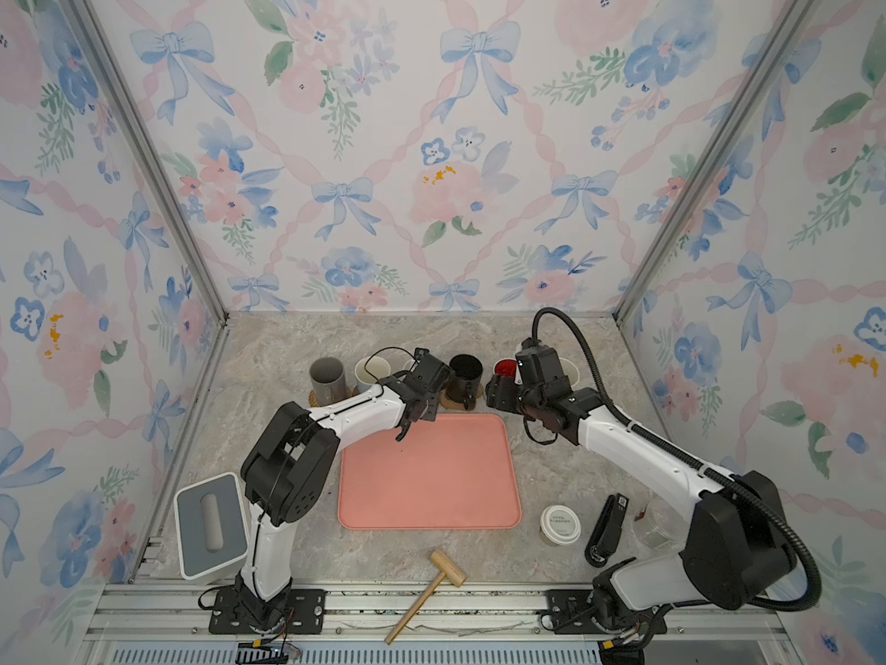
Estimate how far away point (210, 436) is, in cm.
98.7
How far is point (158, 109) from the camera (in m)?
0.83
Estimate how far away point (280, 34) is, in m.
0.75
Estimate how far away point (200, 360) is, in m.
1.17
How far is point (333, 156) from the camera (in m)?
0.92
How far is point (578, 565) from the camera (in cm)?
80.8
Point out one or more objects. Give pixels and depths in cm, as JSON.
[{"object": "white round lidded jar", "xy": [560, 525], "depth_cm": 79.2}, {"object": "wooden mallet", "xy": [452, 575], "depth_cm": 78.0}, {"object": "black stapler", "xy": [603, 542], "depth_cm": 79.5}]
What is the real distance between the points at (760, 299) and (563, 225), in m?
0.43
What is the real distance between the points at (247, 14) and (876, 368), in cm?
112.1
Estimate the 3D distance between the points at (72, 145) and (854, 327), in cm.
125.8
